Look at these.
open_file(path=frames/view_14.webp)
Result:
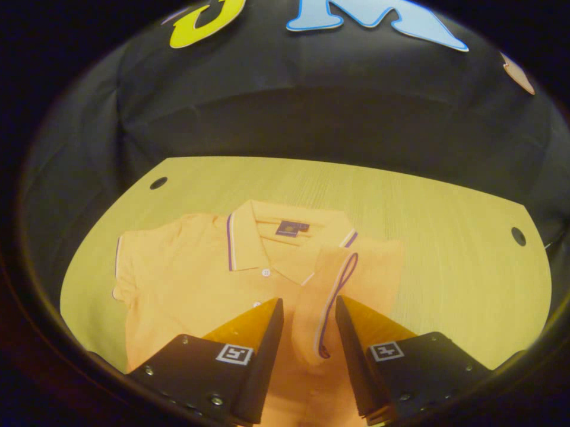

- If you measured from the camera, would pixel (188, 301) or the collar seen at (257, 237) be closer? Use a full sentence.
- Out of pixel (188, 301) and the collar seen at (257, 237), closest to the camera is pixel (188, 301).
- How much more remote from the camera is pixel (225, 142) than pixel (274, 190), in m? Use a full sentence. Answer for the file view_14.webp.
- Pixel (225, 142) is farther from the camera than pixel (274, 190) by 0.120 m.
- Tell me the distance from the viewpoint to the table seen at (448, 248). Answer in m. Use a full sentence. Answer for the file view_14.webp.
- The camera sees the table seen at (448, 248) at a depth of 0.197 m.
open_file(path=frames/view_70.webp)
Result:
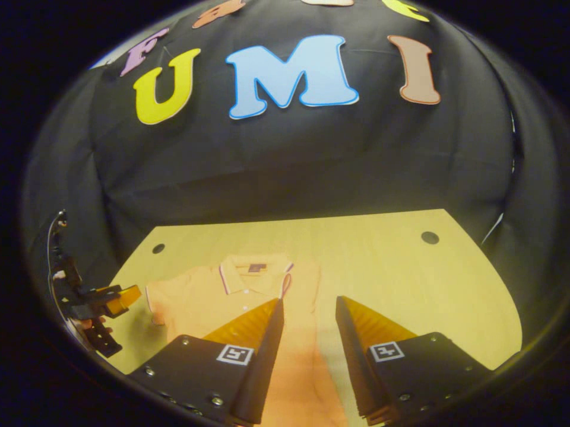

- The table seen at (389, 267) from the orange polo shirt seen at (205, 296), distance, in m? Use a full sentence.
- The estimated distance from the orange polo shirt seen at (205, 296) to the table seen at (389, 267) is 0.421 m.
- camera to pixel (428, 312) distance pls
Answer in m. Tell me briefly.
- The camera sees pixel (428, 312) at a depth of 0.228 m.
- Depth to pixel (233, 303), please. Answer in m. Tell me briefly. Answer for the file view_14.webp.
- Measured from the camera, pixel (233, 303) is 0.182 m away.
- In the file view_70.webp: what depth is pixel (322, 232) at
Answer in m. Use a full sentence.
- From where the picture was taken, pixel (322, 232) is about 0.539 m away.
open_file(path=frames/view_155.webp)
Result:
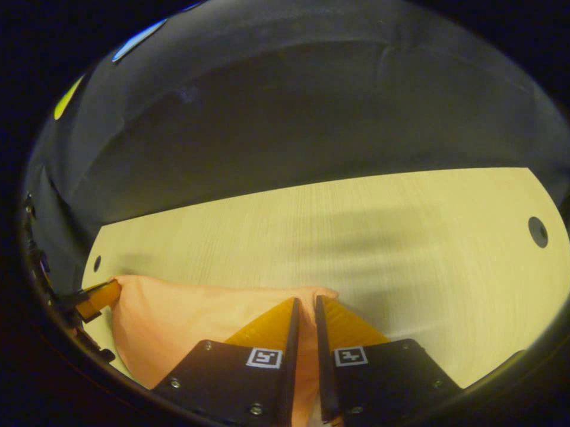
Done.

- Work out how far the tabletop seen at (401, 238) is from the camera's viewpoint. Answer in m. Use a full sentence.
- The distance from the camera to the tabletop seen at (401, 238) is 0.169 m.
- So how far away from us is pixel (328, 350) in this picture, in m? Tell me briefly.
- Pixel (328, 350) appears at a camera distance of 0.066 m.
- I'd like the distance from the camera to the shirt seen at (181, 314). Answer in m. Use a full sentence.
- The shirt seen at (181, 314) appears at a camera distance of 0.173 m.
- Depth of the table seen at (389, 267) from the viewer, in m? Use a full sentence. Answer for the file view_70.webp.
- The z-distance from the camera to the table seen at (389, 267) is 0.365 m.
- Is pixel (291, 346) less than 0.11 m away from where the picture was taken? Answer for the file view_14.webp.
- No.
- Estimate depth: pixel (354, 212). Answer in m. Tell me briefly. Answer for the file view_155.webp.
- The distance between the lens and pixel (354, 212) is 0.212 m.
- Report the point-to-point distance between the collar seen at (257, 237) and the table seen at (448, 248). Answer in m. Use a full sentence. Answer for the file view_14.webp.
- The table seen at (448, 248) lies at a distance from the collar seen at (257, 237) of about 0.278 m.
